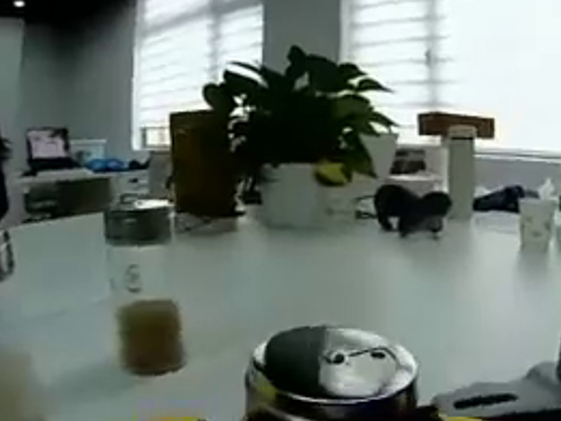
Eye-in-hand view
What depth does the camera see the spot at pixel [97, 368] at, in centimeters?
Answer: I'd estimate 31.2 cm.
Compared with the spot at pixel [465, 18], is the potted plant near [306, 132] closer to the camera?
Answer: yes
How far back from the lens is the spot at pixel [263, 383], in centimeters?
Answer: I'd estimate 10.5 cm.
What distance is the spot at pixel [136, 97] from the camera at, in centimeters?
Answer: Depth: 410.0 cm.
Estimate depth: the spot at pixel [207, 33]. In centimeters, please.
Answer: Around 341.8 cm.
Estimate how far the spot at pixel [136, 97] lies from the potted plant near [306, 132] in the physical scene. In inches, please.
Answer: approx 144.1 in
